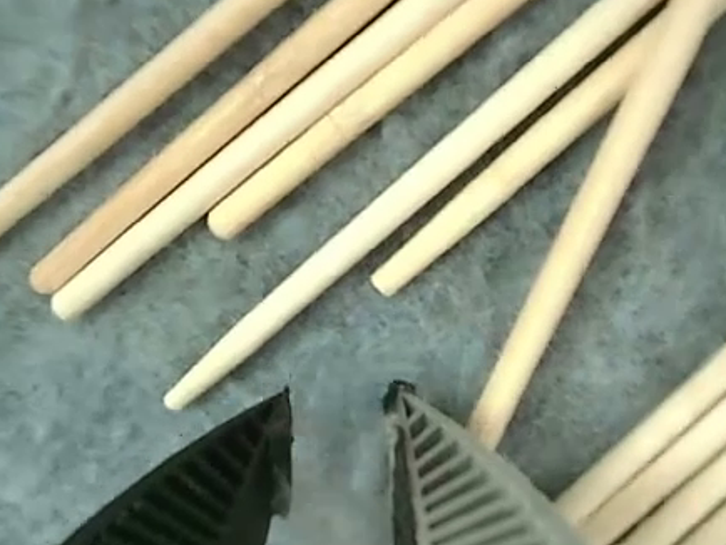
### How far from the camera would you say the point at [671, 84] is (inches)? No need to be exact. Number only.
4

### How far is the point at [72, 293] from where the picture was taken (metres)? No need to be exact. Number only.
0.13

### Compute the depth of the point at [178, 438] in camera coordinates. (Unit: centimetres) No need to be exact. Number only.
14

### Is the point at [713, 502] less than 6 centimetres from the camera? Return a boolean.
false

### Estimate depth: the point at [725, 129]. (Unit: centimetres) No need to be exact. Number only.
12

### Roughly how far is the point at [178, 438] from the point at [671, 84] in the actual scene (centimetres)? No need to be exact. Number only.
10

